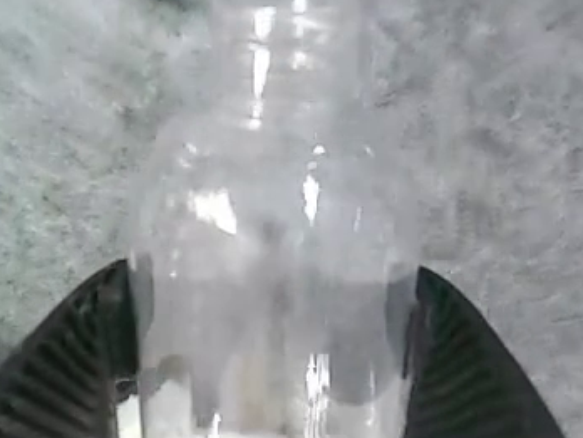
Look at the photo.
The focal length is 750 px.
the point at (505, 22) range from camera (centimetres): 17.3
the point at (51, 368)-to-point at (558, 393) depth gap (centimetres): 14.1
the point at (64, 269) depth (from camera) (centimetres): 22.6
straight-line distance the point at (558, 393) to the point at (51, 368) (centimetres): 18.7
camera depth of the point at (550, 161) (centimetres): 19.5
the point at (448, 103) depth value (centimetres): 18.6
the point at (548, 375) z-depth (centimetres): 24.1
